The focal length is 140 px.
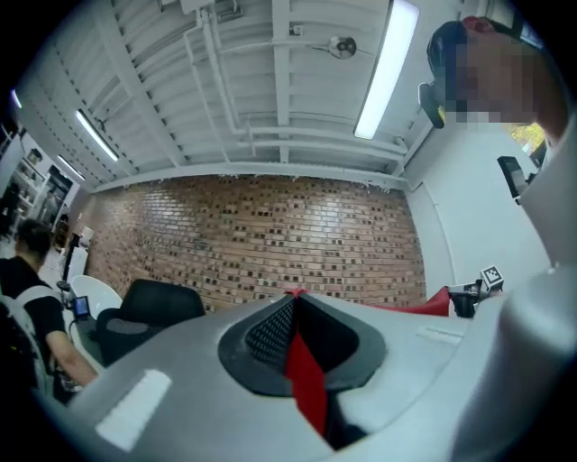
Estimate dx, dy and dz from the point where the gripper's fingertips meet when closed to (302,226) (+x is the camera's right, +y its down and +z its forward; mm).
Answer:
(96, -80, 1202)

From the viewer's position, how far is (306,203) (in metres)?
1.417

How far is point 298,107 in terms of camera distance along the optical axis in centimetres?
116.6

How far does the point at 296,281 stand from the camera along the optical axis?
1107 mm

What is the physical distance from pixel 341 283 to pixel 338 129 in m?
1.670

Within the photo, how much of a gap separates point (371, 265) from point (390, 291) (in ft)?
1.065

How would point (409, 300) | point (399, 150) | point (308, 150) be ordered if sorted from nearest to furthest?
1. point (409, 300)
2. point (399, 150)
3. point (308, 150)

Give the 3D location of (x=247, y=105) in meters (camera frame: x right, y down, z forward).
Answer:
(-0.481, -1.346, 1.138)

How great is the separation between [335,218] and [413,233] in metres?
0.999

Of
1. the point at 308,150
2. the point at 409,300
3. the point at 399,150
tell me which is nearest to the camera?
the point at 409,300

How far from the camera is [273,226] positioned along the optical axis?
130.9cm

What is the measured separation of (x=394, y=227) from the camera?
131.6 centimetres

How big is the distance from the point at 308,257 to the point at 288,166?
1.031m

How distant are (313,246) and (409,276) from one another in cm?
108.1

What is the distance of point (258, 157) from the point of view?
5.882ft

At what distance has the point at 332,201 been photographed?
1.430 metres

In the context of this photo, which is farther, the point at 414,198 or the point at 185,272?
the point at 414,198

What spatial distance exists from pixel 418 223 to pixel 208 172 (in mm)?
2746

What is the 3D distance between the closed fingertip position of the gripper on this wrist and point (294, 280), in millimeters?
1074

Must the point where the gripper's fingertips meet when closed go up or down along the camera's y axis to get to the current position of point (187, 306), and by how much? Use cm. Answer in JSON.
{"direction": "down", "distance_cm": 26.1}

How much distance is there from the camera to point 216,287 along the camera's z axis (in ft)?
3.474

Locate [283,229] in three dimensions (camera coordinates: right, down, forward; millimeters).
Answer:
(-78, 9, 1296)

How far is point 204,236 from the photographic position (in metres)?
1.249

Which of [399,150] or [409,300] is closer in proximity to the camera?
[409,300]

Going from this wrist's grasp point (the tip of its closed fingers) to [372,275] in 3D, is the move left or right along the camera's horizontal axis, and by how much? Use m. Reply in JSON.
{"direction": "right", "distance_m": 0.747}

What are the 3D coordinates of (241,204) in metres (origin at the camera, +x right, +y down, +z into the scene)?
(-0.547, -0.264, 1.409)
